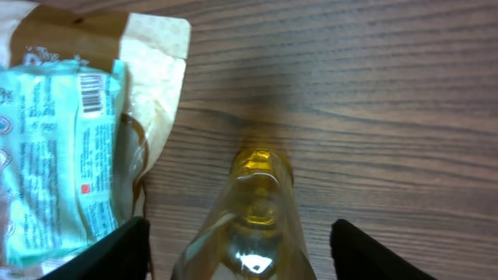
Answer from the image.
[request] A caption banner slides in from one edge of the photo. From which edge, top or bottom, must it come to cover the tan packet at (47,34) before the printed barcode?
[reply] Top
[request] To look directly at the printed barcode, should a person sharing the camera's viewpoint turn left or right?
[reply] Left
